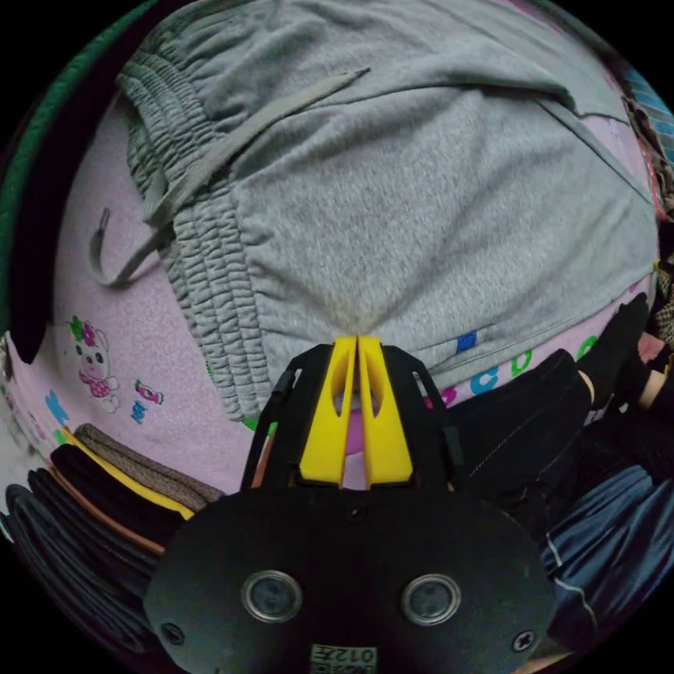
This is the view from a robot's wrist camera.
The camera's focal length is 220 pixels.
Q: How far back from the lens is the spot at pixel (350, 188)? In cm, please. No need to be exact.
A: It's roughly 13 cm from the lens.
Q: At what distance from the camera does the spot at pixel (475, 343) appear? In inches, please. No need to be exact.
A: Roughly 7 in.
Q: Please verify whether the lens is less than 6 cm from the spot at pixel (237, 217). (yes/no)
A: No.
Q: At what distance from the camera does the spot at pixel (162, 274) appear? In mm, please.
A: It's roughly 145 mm from the lens.
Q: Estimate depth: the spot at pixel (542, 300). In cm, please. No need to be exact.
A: Close to 16 cm.
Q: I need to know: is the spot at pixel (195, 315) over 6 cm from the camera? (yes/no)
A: Yes.
